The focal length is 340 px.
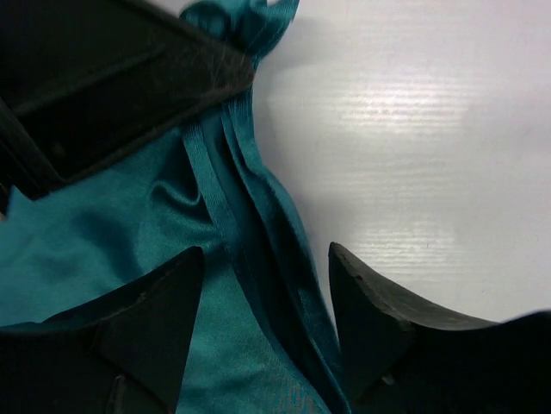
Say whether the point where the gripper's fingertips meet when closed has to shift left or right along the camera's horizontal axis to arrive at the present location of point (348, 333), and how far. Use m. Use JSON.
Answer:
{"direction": "right", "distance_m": 0.029}

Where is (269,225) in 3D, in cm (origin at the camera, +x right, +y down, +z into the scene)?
(-0.4, 0.7, 14.9)

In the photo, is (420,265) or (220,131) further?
(420,265)

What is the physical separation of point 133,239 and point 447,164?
0.525ft

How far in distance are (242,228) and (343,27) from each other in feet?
0.334

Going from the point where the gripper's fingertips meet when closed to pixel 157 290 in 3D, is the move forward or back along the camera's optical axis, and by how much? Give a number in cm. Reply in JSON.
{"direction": "back", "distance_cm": 5.4}

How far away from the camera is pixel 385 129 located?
0.161 metres

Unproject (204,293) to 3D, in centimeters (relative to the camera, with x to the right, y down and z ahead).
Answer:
(-3.8, 4.4, 17.9)

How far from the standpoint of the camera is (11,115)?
85 millimetres

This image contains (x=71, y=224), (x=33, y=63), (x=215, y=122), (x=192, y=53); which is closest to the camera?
(x=33, y=63)

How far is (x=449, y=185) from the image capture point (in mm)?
165

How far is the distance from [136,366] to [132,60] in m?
0.089

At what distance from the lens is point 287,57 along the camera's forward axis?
6.18 inches

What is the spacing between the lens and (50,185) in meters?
0.096

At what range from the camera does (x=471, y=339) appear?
4.3 cm

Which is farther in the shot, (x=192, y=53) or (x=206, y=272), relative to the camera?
(x=206, y=272)

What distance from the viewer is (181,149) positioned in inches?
6.16

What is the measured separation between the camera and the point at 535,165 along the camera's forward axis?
161 mm

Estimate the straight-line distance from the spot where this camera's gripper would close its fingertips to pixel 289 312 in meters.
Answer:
0.033

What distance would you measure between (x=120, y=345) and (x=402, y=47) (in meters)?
0.159

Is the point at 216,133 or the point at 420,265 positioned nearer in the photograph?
the point at 216,133

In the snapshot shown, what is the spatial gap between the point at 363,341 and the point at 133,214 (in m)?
0.128

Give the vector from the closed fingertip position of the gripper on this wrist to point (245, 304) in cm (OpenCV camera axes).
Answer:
(-1.1, 3.1, 2.9)

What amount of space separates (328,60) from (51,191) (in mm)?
124

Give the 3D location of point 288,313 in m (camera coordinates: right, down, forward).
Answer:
(0.005, 0.049, 0.160)

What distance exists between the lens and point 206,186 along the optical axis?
144 mm

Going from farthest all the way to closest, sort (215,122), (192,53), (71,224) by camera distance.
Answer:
(71,224), (215,122), (192,53)
